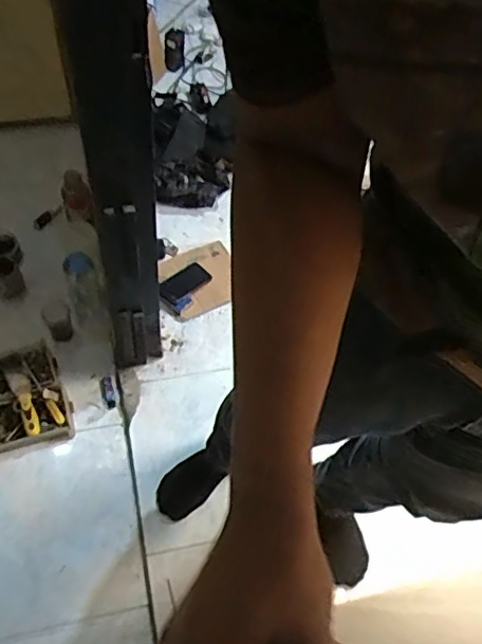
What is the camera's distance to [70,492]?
4.313ft

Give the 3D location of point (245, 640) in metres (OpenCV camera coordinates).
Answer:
(0.002, 0.148, 0.280)

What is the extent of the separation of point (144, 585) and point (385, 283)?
96.6 cm

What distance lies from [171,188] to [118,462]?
0.77 meters

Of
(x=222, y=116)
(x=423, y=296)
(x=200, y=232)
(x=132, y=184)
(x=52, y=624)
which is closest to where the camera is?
(x=423, y=296)

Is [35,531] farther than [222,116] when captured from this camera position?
No

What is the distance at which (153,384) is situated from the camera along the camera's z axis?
56.77 inches

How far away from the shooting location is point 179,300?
5.074 feet

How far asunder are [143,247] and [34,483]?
2.009 ft

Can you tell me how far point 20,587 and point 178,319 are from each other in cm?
69.4

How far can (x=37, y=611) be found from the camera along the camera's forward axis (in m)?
1.19

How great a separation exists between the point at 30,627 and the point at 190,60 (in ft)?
5.83

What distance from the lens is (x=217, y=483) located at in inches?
51.74

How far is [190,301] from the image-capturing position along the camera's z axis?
1.56 m

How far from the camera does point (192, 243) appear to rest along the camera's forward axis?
1666mm

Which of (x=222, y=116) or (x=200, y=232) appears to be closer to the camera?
(x=200, y=232)

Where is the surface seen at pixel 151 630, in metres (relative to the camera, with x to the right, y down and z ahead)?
(-0.179, 0.615, 1.195)

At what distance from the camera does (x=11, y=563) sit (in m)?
1.23

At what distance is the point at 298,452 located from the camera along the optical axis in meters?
0.33

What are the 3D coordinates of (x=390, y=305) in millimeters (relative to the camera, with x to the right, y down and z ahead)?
(128, -14, 519)

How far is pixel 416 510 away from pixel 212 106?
1.44 metres

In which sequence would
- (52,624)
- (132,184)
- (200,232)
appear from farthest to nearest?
(200,232) > (52,624) > (132,184)
